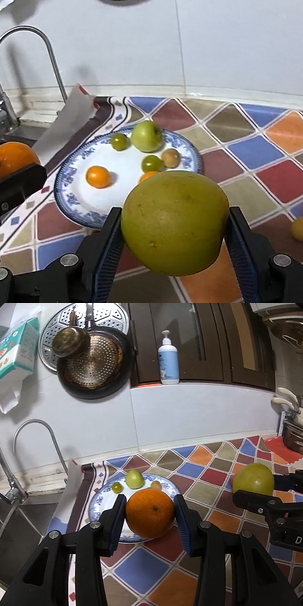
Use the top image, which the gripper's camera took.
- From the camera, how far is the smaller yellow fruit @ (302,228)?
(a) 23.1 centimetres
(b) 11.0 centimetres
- (a)
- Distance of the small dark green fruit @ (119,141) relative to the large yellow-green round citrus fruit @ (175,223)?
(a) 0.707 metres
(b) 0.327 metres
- (b)
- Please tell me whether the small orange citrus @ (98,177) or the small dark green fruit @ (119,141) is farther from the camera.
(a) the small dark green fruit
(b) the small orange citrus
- (a)
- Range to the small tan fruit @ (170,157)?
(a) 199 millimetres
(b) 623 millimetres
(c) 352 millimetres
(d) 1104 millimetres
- (c)
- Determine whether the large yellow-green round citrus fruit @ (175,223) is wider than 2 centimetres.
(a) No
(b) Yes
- (b)
